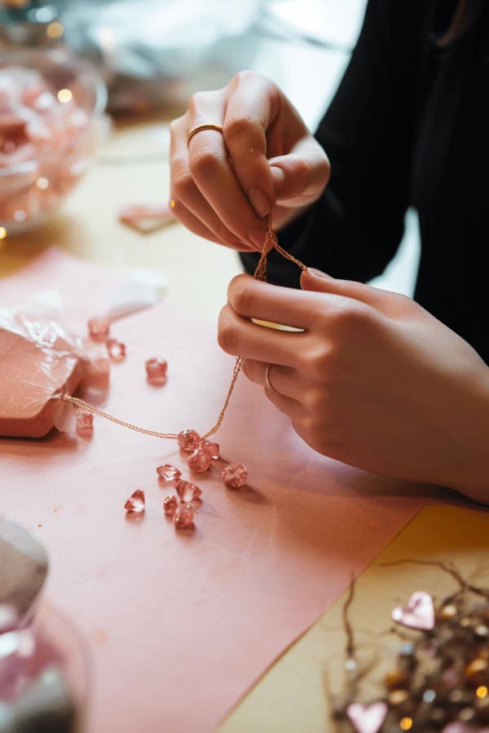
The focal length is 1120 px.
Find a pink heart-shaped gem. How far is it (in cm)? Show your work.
Position in the image: (416, 612)
Opposite edges: (393, 620), (433, 606)
Size in the image = √((433 − 393)² + (620 − 606)²) = 42 px
Actual size ≈ 1.8 cm
Depth = focal length × actual size ÷ size in the image = 1120 × 1.8 ÷ 42 = 48.0 cm
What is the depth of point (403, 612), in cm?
46.8
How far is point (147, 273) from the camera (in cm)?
69.3
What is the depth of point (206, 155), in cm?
53.1
